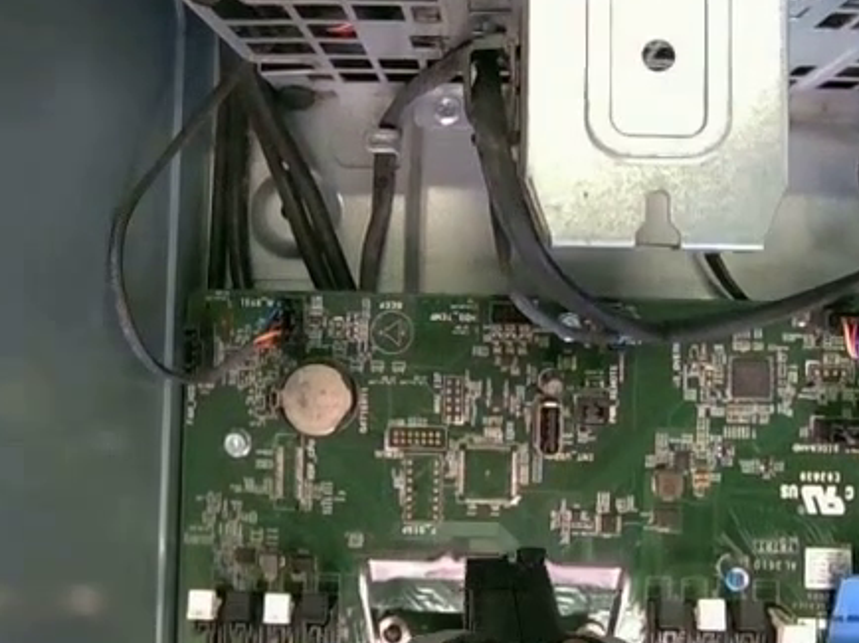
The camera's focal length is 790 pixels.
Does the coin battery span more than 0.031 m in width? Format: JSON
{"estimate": false}

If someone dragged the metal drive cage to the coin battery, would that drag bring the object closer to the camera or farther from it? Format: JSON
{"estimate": "farther"}

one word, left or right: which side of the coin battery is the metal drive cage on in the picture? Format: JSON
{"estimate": "right"}

